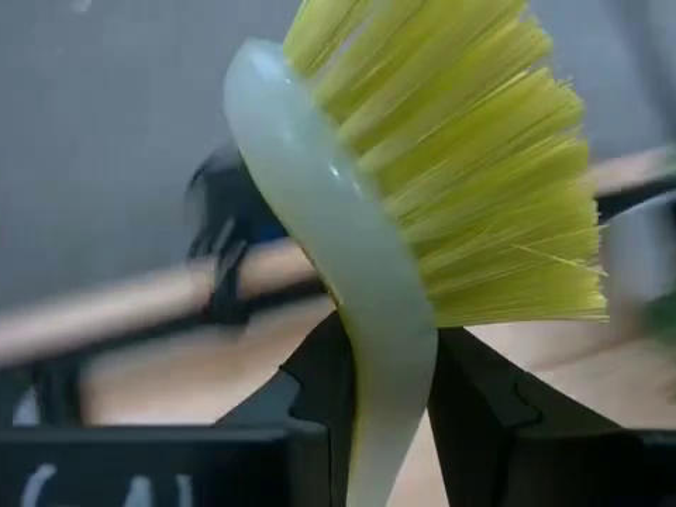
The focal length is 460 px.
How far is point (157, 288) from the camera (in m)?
0.301
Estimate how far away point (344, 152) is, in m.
0.084
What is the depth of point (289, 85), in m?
0.082
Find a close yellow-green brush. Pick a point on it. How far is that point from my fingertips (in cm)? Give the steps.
Where the fingertips would meet: pixel (396, 337), depth: about 11.0 cm
Close yellow-green brush: pixel (402, 114), depth: about 8.2 cm
Forward = object depth - fingertip depth = 8.2 - 11.0 = -2.8 cm
Right of the fingertips: about -0.1 cm
Down from the fingertips: about -4.5 cm
Total distance = sqrt(forward^2 + right^2 + down^2) = sqrt((-2.8)^2 + (-0.1)^2 + (-4.5)^2) = 5.3 cm
